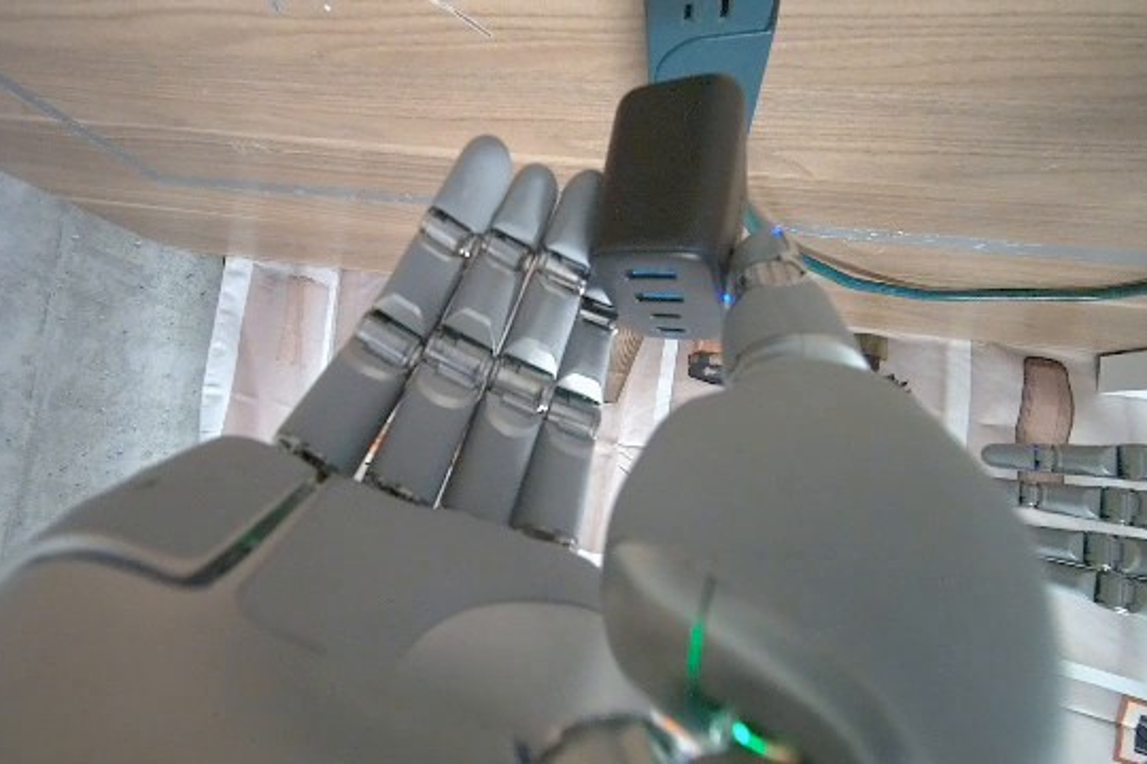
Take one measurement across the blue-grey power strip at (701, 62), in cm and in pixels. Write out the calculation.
Physical span ~ 4.7 cm
Edge pixels: (648, 62), (765, 62)
Span in the image = 765 - 648 = 117 px
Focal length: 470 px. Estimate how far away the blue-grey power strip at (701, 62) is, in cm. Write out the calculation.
Distance = focal length * physical span / span in the image = 470 * 4.7 / 117 = 18.9 cm
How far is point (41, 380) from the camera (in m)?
0.602
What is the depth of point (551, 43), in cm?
24.1
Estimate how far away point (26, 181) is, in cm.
54.8
